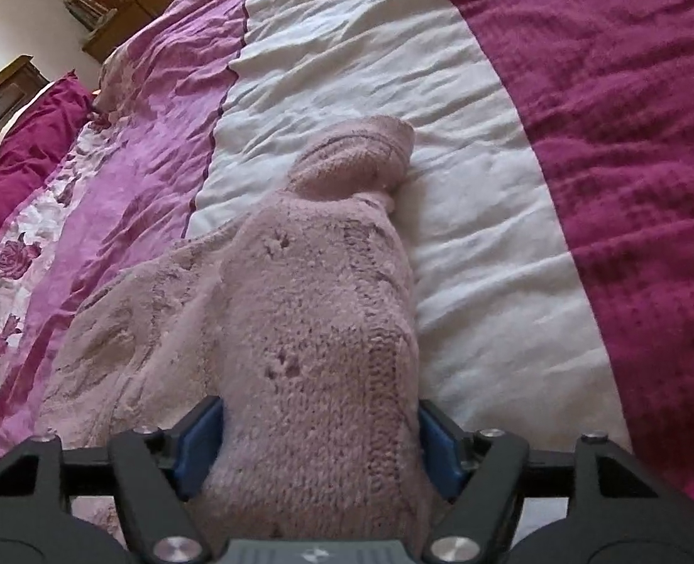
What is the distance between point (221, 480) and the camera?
106mm

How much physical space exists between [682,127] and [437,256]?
0.13m

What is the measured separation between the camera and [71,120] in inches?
44.44

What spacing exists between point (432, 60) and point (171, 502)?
1.109 feet

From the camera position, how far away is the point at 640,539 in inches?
2.00

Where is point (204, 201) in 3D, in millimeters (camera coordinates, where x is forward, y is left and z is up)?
(413, 129, 74)

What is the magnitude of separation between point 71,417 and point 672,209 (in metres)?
0.31

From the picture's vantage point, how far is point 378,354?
132mm

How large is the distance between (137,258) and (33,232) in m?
0.61

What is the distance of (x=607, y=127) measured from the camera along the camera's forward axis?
19.1cm

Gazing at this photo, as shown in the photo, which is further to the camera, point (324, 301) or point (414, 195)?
point (414, 195)

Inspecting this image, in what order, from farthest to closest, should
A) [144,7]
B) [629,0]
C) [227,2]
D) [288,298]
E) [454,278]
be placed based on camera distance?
[144,7] → [227,2] → [629,0] → [454,278] → [288,298]

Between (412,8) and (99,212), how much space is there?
501 millimetres

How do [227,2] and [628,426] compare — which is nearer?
[628,426]

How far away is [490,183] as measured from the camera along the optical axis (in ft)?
0.70

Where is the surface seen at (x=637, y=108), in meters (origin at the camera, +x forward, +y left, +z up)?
(0.184, -0.140, 0.084)

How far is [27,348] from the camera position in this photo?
526 millimetres

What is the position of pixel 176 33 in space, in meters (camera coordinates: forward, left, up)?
(0.918, 0.380, 0.575)

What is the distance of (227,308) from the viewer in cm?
17.5

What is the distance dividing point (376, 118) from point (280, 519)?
21.5cm

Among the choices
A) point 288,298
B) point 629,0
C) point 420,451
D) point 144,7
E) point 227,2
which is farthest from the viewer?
point 144,7

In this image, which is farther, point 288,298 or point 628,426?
point 288,298

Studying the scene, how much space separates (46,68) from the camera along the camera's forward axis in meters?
1.77
